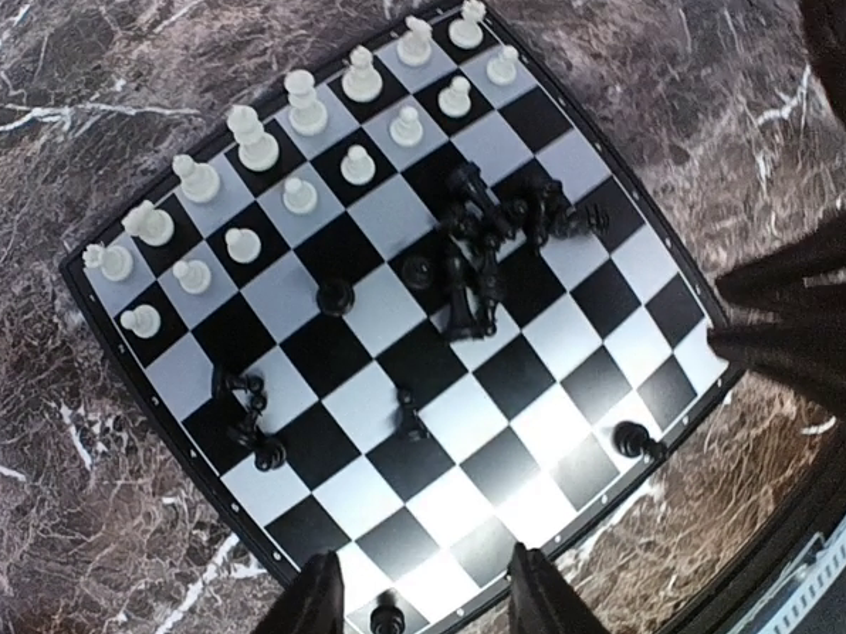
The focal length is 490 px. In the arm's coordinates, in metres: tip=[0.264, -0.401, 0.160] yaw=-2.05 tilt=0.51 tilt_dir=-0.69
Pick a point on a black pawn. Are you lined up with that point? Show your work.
Black pawn: pixel (334, 295)
Going straight down, the gripper lands at: (393, 453)
Error right in the picture ≈ -0.026 m
Error up in the picture ≈ 0.073 m
Picture right, in the arm's axes = (cos(yaw), sin(yaw)) = (cos(-2.05), sin(-2.05)) = (-0.461, -0.887)
Picture up, in the arm's axes = (-sin(yaw), cos(yaw)) = (0.887, -0.461)
Move = error right × picture right + error up × picture up = -0.026 × (-0.461, -0.887) + 0.073 × (0.887, -0.461) = (0.077, -0.011) m
New position = tip + move = (0.264, -0.401) + (0.077, -0.011) = (0.341, -0.412) m
Distance to move = √(0.077² + (-0.011)²) = 0.078 m
Lined up (within 0.02 m)? 0.078 ≥ 0.02, so no
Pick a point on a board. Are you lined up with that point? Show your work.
Board: pixel (605, 317)
Going straight down, the gripper lands at: (393, 453)
Error right in the picture ≈ 0.108 m
Error up in the picture ≈ 0.062 m
Picture right, in the arm's axes = (cos(yaw), sin(yaw)) = (cos(-2.05), sin(-2.05)) = (-0.461, -0.887)
Picture up, in the arm's axes = (-sin(yaw), cos(yaw)) = (0.887, -0.461)
Move = error right × picture right + error up × picture up = 0.108 × (-0.461, -0.887) + 0.062 × (0.887, -0.461) = (0.005, -0.124) m
New position = tip + move = (0.264, -0.401) + (0.005, -0.124) = (0.269, -0.525) m
Distance to move = √(0.005² + (-0.124)²) = 0.124 m
Lined up (within 0.02 m)? 0.124 ≥ 0.02, so no
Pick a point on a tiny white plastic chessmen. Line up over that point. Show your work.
Tiny white plastic chessmen: pixel (198, 178)
Going straight down, the gripper lands at: (393, 453)
Error right in the picture ≈ -0.090 m
Error up in the picture ≈ 0.128 m
Picture right, in the arm's axes = (cos(yaw), sin(yaw)) = (cos(-2.05), sin(-2.05)) = (-0.461, -0.887)
Picture up, in the arm's axes = (-sin(yaw), cos(yaw)) = (0.887, -0.461)
Move = error right × picture right + error up × picture up = -0.090 × (-0.461, -0.887) + 0.128 × (0.887, -0.461) = (0.155, 0.021) m
New position = tip + move = (0.264, -0.401) + (0.155, 0.021) = (0.419, -0.380) m
Distance to move = √(0.155² + 0.021²) = 0.156 m
Already lined up (within 0.02 m)? 0.156 ≥ 0.02, so no
